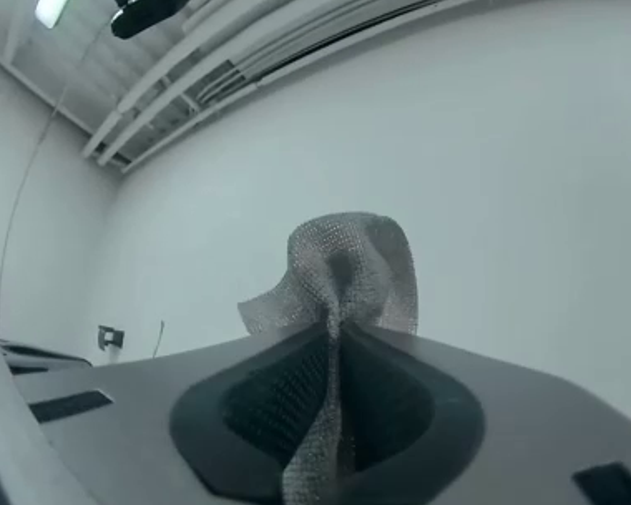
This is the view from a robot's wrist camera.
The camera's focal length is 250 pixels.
The estimated depth of pixel (112, 120) from the camera is 1.74 metres.
The estimated depth of pixel (382, 30) from the camera is 0.98 metres.
The estimated depth of pixel (195, 198) from the camera is 1.43 metres.
The estimated depth of pixel (319, 238) from the camera is 0.12 metres.
The estimated depth of pixel (120, 123) from the camera is 1.89 metres.
